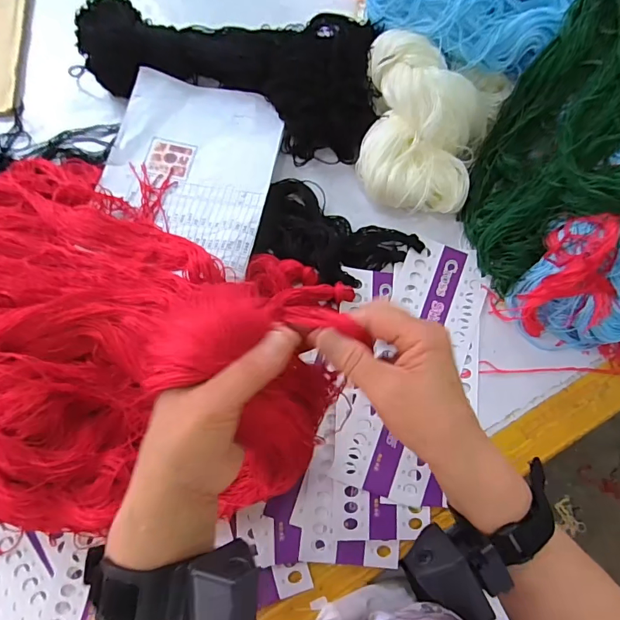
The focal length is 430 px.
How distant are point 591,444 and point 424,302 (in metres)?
0.931

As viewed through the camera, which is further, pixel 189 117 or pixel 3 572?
pixel 189 117

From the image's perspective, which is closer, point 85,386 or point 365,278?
point 85,386

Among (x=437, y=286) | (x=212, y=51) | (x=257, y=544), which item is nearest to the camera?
(x=257, y=544)

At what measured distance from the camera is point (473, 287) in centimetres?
40.5

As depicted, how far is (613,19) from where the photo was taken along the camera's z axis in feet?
1.119

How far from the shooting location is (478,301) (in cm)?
40.1

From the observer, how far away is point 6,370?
329mm

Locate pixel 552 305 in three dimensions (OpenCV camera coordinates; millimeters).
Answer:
(225, -2, 377)

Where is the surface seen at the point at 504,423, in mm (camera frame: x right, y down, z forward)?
(181, 106, 368)

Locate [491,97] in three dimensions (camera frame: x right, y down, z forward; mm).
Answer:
(171, -191, 410)

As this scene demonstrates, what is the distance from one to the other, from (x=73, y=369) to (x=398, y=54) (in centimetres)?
37.5

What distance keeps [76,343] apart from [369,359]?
0.242 metres

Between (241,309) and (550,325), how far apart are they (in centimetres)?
29.7

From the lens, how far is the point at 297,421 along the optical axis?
264 millimetres

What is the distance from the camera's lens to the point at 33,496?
331mm

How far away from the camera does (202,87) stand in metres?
0.475

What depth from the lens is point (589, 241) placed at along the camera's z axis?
13.86 inches

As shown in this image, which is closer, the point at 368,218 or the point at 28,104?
the point at 368,218

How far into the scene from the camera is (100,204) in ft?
1.352

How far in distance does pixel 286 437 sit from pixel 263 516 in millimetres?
139

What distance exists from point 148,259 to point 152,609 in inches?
10.63

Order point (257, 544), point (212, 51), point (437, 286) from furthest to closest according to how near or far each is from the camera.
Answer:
point (212, 51)
point (437, 286)
point (257, 544)
